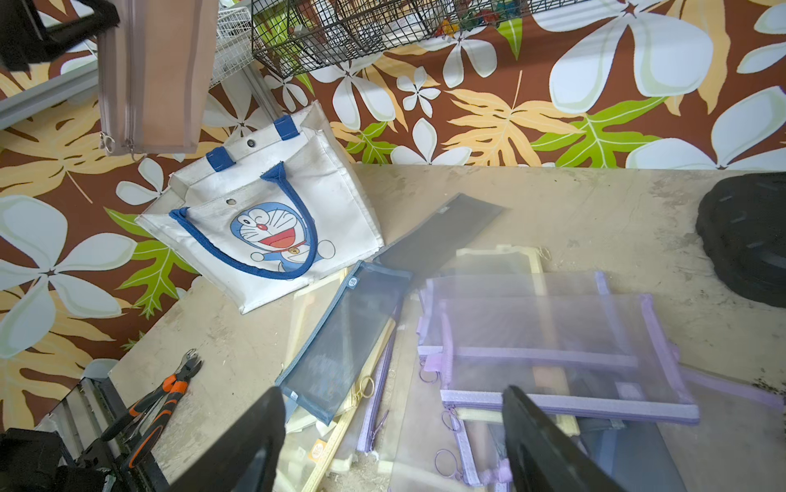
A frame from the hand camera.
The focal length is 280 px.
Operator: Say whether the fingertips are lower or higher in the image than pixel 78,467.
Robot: higher
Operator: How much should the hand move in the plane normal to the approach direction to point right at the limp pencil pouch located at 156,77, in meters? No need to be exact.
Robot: 0.28 meters left / 0.11 meters up
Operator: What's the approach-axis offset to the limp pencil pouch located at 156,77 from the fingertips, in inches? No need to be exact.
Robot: 12 inches
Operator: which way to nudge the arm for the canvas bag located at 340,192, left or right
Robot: left
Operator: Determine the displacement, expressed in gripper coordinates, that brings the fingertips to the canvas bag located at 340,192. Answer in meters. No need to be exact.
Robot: 0.09 meters left / 0.04 meters down / 0.38 meters forward
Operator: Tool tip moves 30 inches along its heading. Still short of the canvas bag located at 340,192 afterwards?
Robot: nope
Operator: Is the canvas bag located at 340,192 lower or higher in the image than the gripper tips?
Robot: higher
